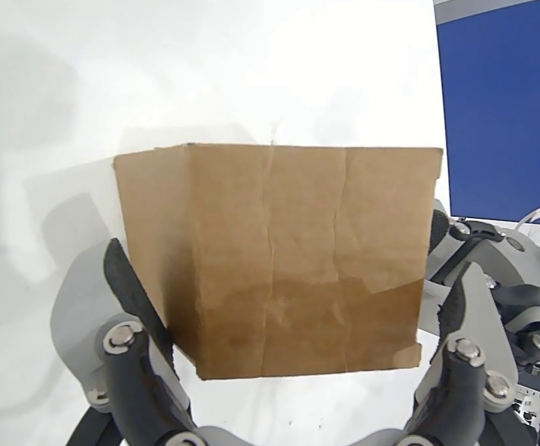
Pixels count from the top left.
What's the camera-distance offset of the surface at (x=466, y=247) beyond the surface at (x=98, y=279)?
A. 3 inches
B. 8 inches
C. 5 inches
A.
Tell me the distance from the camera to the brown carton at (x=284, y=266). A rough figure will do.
4 inches
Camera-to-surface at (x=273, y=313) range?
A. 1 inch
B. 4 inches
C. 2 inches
B.
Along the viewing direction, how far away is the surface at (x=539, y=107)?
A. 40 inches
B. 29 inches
B.
